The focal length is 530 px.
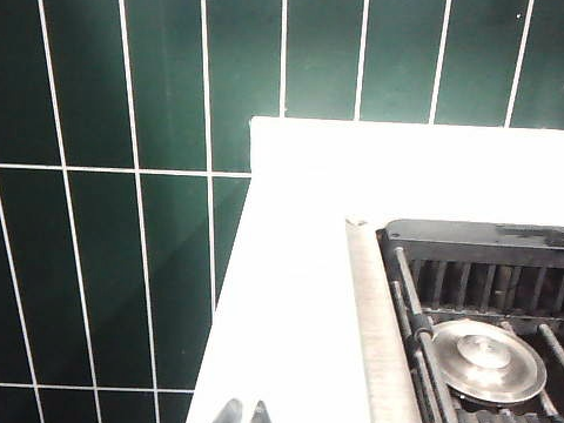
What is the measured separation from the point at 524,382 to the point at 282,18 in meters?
0.38

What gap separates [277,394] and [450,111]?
1.230 ft

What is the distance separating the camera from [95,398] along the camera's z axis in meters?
0.71

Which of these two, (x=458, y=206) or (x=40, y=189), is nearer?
(x=458, y=206)

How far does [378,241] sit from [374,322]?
0.399 ft

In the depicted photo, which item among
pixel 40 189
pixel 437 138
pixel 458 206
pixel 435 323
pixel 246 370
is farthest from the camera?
pixel 40 189

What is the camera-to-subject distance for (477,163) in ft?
1.81

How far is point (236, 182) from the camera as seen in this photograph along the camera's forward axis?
0.58m

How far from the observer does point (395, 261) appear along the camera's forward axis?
41.0cm

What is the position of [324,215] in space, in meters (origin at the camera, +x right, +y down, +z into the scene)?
(0.038, 0.004, 0.466)

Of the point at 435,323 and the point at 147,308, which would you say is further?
the point at 147,308

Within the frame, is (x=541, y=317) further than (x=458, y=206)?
No

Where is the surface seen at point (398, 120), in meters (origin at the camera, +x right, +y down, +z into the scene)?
(0.121, -0.094, 0.546)

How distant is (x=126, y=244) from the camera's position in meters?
0.61

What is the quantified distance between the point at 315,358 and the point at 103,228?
0.39 meters

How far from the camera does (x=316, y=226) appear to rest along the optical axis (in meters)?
0.45

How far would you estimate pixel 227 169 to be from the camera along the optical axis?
0.57 meters

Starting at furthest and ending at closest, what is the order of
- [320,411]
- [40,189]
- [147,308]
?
1. [147,308]
2. [40,189]
3. [320,411]

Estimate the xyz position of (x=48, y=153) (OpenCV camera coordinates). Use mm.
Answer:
(-246, -62, 574)

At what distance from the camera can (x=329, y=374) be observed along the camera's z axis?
11.24 inches

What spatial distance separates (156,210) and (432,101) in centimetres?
31.8

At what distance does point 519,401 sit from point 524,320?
0.355 ft

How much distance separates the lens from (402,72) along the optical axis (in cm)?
52.6
